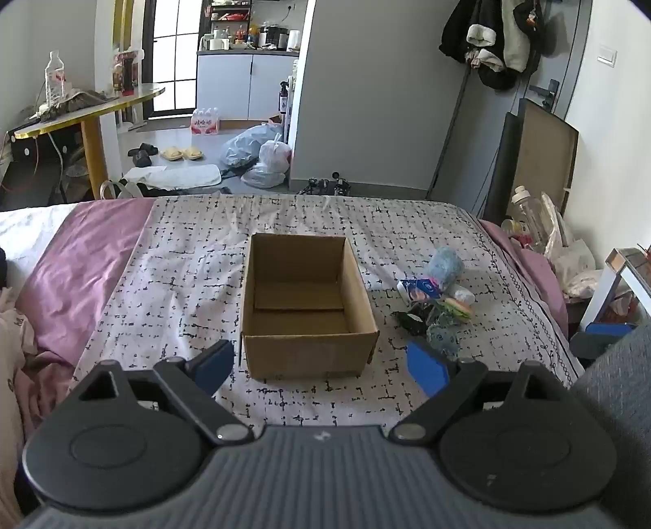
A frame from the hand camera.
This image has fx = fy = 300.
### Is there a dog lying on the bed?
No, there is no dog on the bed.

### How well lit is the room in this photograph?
The room is brightly and fairly evenly lit.

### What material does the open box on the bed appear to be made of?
It appears to be made of brown cardboard.

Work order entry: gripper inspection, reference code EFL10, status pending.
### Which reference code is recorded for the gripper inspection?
EFL10

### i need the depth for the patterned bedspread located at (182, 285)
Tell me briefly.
51.1 cm.

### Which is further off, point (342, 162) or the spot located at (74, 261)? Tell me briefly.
It's point (342, 162).

